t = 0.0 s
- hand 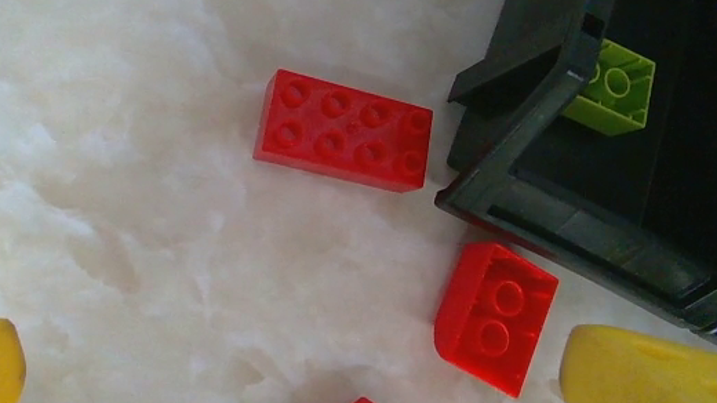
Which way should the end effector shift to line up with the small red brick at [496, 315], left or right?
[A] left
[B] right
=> B
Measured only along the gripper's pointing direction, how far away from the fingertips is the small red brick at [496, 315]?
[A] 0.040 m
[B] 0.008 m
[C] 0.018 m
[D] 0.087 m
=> D
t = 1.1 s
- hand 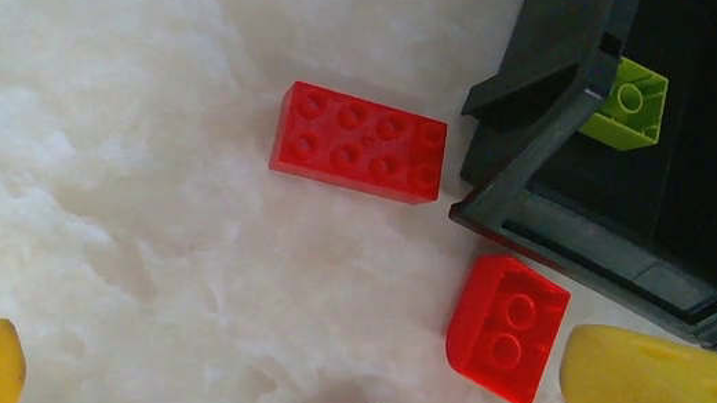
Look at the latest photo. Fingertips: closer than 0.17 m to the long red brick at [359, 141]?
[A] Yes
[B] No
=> A
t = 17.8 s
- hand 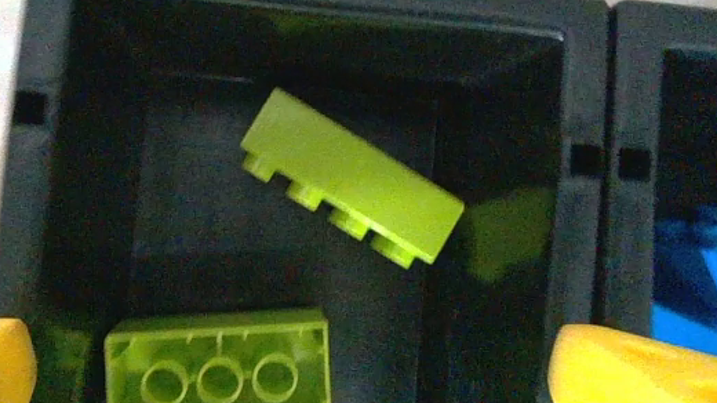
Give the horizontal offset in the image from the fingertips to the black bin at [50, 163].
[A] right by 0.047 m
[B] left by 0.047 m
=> B
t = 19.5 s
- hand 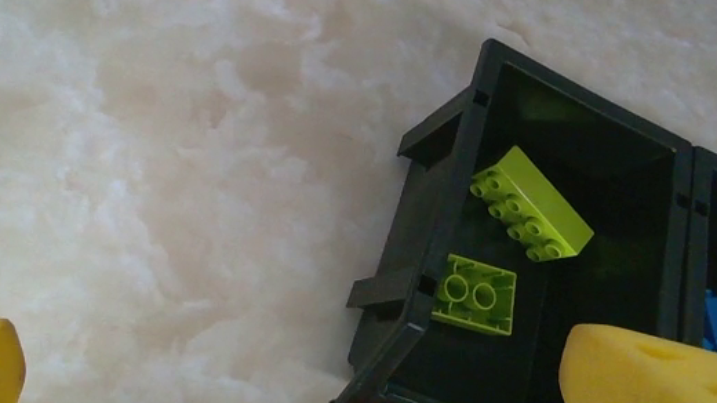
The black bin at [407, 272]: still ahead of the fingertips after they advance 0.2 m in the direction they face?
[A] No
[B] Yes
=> A
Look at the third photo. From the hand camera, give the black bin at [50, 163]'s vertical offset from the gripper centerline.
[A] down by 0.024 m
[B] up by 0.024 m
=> B
